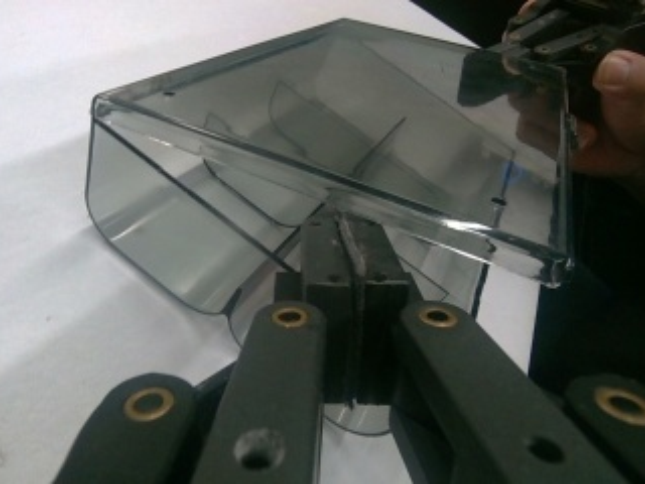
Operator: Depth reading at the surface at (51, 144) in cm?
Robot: approximately 16.1 centimeters
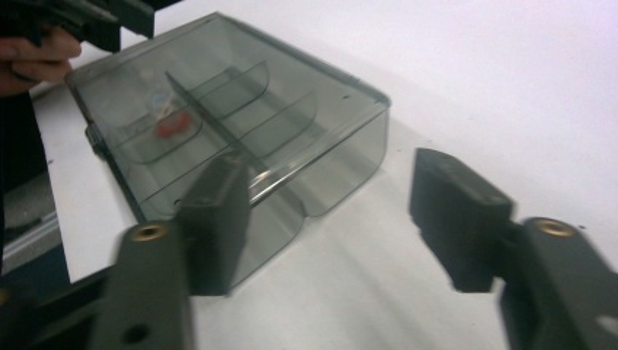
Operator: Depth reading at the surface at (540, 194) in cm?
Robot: approximately 16.0 centimeters
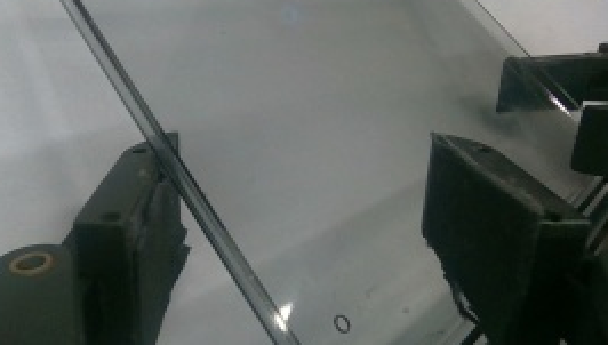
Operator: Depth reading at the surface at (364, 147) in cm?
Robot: approximately 16.7 centimeters
